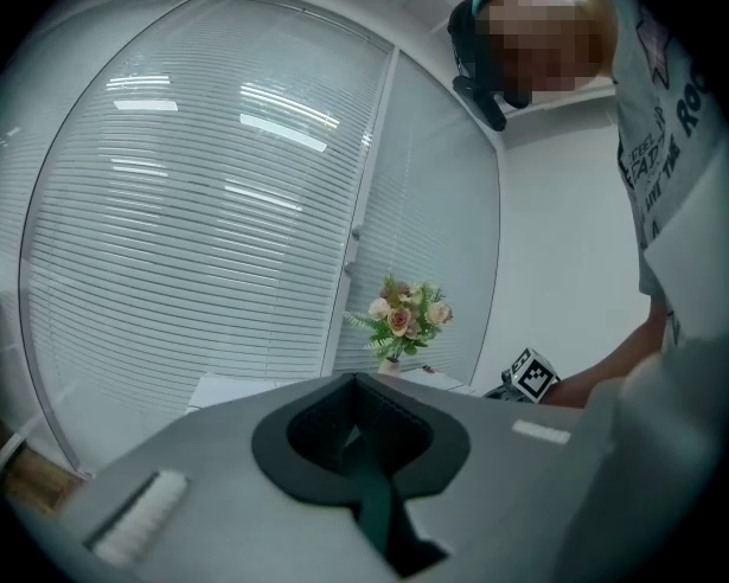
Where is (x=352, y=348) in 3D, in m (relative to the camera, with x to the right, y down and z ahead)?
(-0.037, 0.184, 0.554)

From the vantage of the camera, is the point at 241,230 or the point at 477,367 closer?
the point at 241,230

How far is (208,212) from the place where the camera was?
31.1 cm

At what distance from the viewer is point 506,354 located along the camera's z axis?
1037mm

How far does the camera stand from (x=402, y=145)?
574mm

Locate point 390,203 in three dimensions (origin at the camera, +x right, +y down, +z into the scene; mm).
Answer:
(91, -301, 570)

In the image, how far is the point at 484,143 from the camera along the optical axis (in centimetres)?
96.6

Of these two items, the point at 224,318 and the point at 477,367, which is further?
the point at 477,367

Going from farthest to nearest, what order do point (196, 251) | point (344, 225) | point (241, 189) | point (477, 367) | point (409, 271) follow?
point (477, 367)
point (409, 271)
point (344, 225)
point (241, 189)
point (196, 251)

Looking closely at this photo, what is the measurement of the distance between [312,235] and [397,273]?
1.030 feet

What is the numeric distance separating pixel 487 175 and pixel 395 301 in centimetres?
132.7

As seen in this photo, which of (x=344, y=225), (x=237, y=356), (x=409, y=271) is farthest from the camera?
(x=409, y=271)

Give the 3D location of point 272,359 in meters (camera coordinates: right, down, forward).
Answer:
(-0.248, 0.186, 0.432)

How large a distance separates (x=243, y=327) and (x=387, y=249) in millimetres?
481

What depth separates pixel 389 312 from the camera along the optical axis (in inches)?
11.99

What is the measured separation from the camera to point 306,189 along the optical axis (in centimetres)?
42.7

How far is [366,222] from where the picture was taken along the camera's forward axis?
0.531 metres

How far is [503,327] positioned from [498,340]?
0.098 m

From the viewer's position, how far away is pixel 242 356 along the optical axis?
39.0 centimetres

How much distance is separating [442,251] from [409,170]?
366 mm

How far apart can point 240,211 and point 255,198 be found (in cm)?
5.0

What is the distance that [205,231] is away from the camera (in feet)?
1.035

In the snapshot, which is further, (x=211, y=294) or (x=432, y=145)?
(x=432, y=145)
